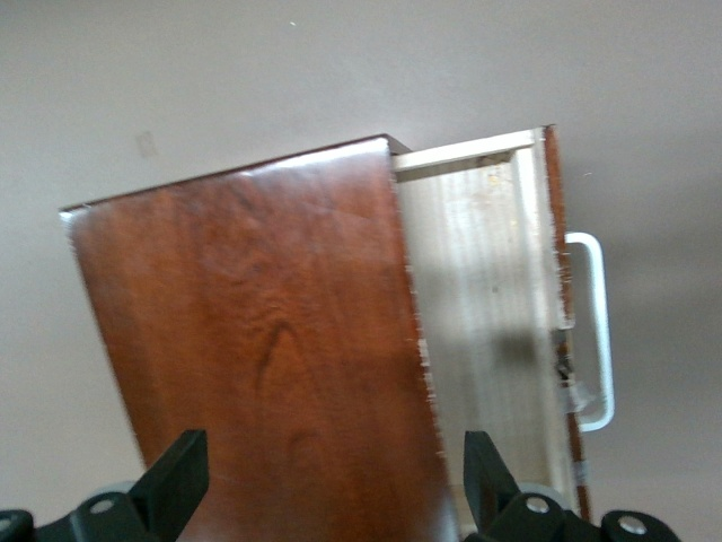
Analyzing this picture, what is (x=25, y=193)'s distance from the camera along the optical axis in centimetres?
57.9

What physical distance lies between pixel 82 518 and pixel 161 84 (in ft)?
1.736

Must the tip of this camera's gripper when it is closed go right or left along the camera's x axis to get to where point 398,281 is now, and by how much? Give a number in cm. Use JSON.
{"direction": "right", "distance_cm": 3.4}

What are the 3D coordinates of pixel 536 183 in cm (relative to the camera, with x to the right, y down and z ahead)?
(12.0, -6.4, 30.4)

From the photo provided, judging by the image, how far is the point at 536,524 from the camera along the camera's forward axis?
9.6 cm

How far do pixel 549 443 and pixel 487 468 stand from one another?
10.35 inches

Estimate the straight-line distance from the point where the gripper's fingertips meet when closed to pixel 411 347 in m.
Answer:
0.151

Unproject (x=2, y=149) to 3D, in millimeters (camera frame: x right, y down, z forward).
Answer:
(-475, -166, 570)

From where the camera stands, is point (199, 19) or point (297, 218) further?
point (199, 19)

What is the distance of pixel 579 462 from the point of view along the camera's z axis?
312 millimetres

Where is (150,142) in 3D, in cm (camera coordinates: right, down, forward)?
(-26.2, -16.3, 53.2)

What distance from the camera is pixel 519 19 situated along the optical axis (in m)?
0.432

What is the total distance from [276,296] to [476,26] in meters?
0.343

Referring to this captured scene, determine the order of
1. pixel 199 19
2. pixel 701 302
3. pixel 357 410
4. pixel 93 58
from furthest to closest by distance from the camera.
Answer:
pixel 93 58, pixel 199 19, pixel 701 302, pixel 357 410

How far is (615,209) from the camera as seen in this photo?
1.487ft

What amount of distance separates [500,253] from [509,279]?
2.2 centimetres

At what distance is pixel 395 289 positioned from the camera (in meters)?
0.301

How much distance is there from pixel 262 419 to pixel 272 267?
4.87 inches

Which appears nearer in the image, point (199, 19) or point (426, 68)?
point (426, 68)

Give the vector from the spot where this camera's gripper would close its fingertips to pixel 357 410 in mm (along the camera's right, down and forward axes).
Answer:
(5, 38, 162)

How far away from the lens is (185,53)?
1.640ft

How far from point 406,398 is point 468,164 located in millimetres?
182

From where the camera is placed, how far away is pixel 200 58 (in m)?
0.498

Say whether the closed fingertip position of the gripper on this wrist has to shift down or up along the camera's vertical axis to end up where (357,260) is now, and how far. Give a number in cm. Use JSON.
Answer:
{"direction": "up", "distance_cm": 7.3}

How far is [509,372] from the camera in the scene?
364 millimetres

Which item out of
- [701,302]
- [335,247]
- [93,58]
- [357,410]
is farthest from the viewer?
[93,58]

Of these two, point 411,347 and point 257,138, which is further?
point 257,138
